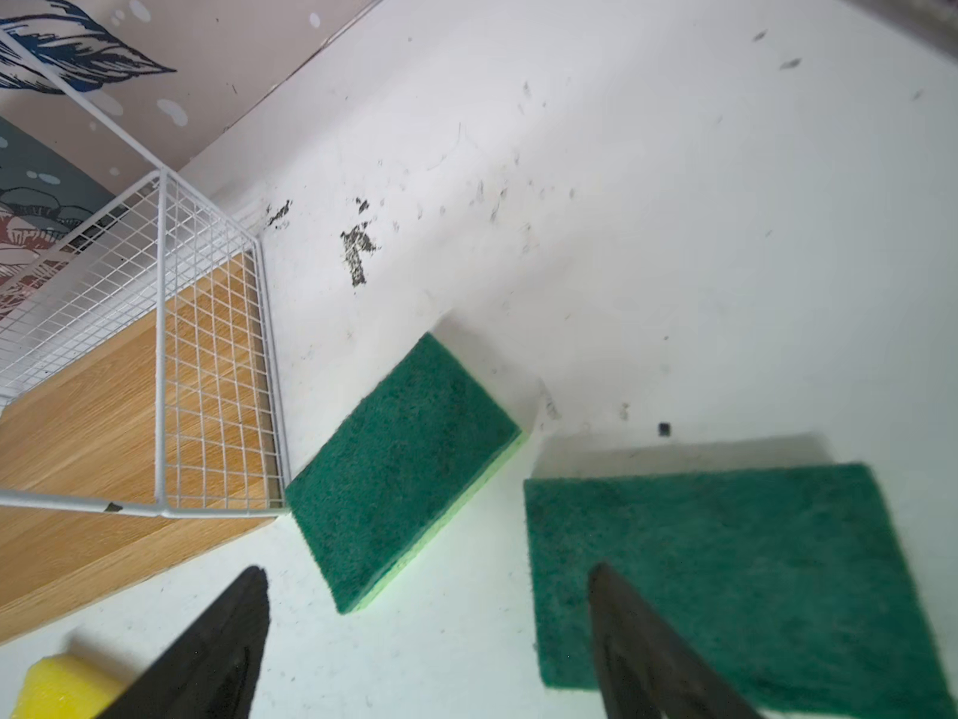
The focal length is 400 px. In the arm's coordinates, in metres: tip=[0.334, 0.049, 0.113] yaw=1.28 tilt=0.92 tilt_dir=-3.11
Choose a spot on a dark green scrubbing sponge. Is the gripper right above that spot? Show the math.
Dark green scrubbing sponge: pixel (763, 558)
Where the gripper would land: (511, 558)
Error right in the image ≈ 0.088 m
Error up in the image ≈ 0.001 m
Image right, in the arm's axes = (cos(yaw), sin(yaw)) = (cos(1.28), sin(1.28)) = (0.287, 0.958)
Image up, in the arm's axes = (-sin(yaw), cos(yaw)) = (-0.958, 0.287)
Move = error right × image right + error up × image up = 0.088 × (0.287, 0.958) + 0.001 × (-0.958, 0.287) = (0.024, 0.085) m
Target = tip + move = (0.334, 0.049) + (0.024, 0.085) = (0.358, 0.134) m
Distance to move = √(0.024² + 0.085²) = 0.088 m
Lined up (within 0.02 m)? 0.088 ≥ 0.02, so no
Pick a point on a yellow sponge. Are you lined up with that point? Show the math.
Yellow sponge: pixel (68, 690)
Where the gripper would land: (511, 558)
Error right in the image ≈ -0.258 m
Error up in the image ≈ -0.068 m
Image right, in the arm's axes = (cos(yaw), sin(yaw)) = (cos(1.28), sin(1.28)) = (0.287, 0.958)
Image up, in the arm's axes = (-sin(yaw), cos(yaw)) = (-0.958, 0.287)
Move = error right × image right + error up × image up = -0.258 × (0.287, 0.958) + (-0.068) × (-0.958, 0.287) = (-0.009, -0.267) m
Target = tip + move = (0.334, 0.049) + (-0.009, -0.267) = (0.325, -0.218) m
Distance to move = √((-0.009)² + (-0.267)²) = 0.267 m
Lined up (within 0.02 m)? 0.267 ≥ 0.02, so no
